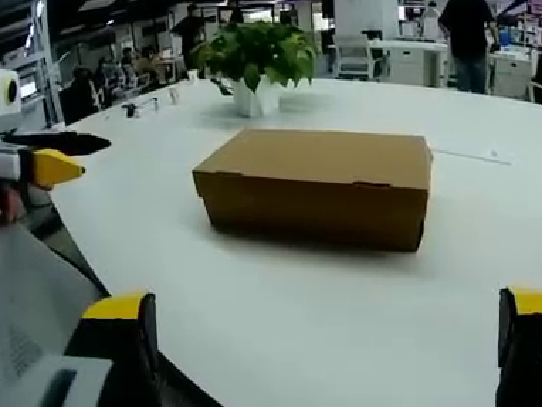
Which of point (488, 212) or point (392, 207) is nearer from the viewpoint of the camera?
point (392, 207)

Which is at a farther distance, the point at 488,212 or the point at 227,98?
the point at 227,98

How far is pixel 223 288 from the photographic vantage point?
1.108 feet

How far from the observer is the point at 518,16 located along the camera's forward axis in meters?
3.38

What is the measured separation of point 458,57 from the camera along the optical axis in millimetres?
2156

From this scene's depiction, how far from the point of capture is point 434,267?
0.988 feet

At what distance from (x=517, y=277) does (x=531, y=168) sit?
1.043ft

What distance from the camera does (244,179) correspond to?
369mm

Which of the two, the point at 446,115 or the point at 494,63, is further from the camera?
the point at 494,63

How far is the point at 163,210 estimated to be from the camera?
506mm

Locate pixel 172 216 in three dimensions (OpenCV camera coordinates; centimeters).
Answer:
(-16.6, 2.4, 48.6)

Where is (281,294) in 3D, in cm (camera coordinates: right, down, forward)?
(0.9, 10.0, 31.9)

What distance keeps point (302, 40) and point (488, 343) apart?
0.87 meters

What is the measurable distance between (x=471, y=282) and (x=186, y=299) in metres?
0.32

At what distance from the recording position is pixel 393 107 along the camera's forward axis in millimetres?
815

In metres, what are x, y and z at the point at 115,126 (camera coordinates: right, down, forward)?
(-0.663, -0.292, 1.106)

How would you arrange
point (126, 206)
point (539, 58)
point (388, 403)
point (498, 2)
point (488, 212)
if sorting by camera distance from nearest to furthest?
point (388, 403) < point (488, 212) < point (126, 206) < point (539, 58) < point (498, 2)

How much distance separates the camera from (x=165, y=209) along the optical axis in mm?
508

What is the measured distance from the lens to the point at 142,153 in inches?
30.39

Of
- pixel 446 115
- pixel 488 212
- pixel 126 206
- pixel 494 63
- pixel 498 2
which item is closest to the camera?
pixel 488 212

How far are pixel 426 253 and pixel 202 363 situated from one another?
0.912ft

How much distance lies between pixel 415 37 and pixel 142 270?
576.9 centimetres
